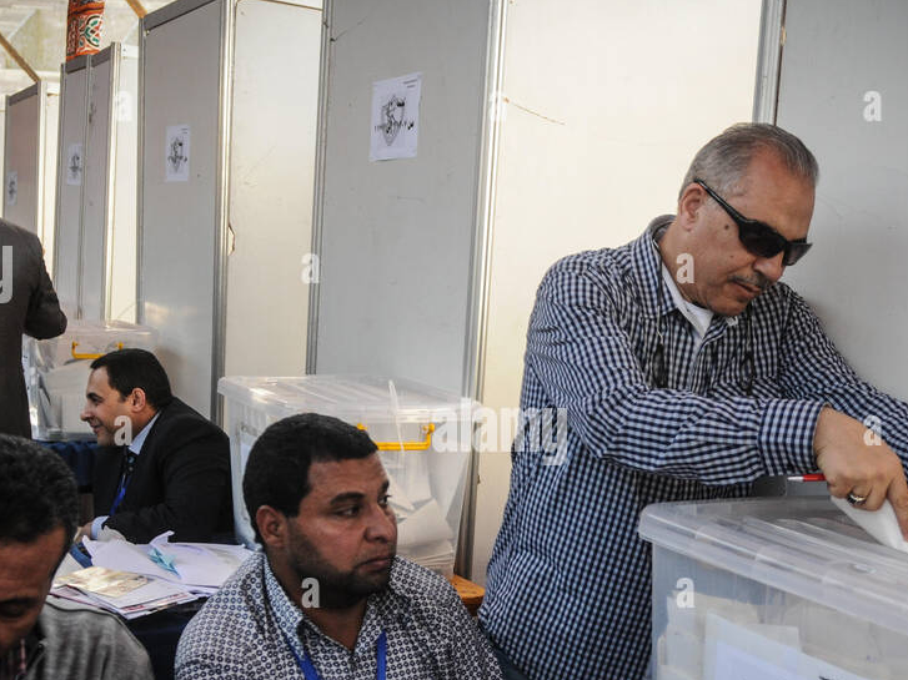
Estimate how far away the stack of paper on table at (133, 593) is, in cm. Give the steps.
Endpoints: (58, 576), (178, 606)
Physical span ~ 26.8 cm
Span in pixels = sqrt((178 - 58)**2 + (606 - 576)**2) = 124 px
Focal length ~ 1080 px
Depth = focal length * physical span / span in pixels = 1080 * 26.8 / 124 = 233.4 cm
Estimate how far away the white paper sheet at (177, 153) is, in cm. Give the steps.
Endpoints: (177, 125), (177, 182)
Physical span ~ 23.0 cm
Span in pixels = 182 - 125 = 57 px
Depth = focal length * physical span / span in pixels = 1080 * 23.0 / 57 = 435.8 cm
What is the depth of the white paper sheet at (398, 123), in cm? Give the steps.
Endpoints: (396, 77), (394, 160)
Physical span ~ 22.4 cm
Span in pixels = sqrt((396 - 394)**2 + (160 - 77)**2) = 83 px
Depth = focal length * physical span / span in pixels = 1080 * 22.4 / 83 = 291.5 cm
